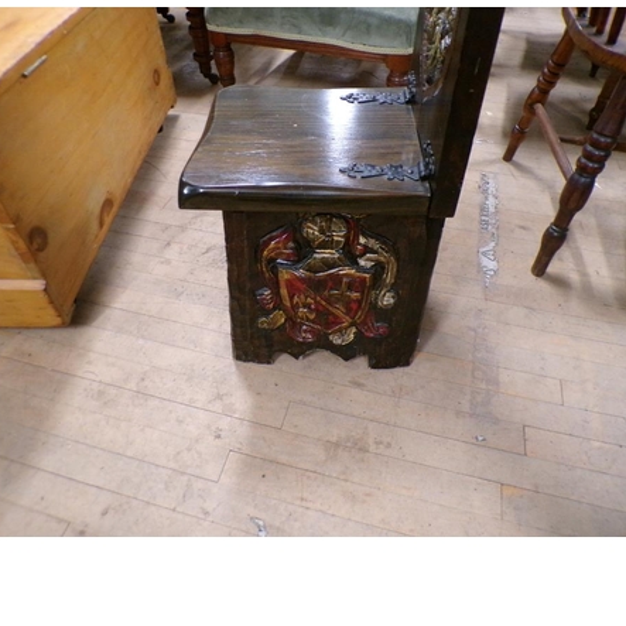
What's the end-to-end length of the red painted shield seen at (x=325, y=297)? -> ~0.163 m
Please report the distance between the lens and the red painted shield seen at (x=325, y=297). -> ~1.139 m
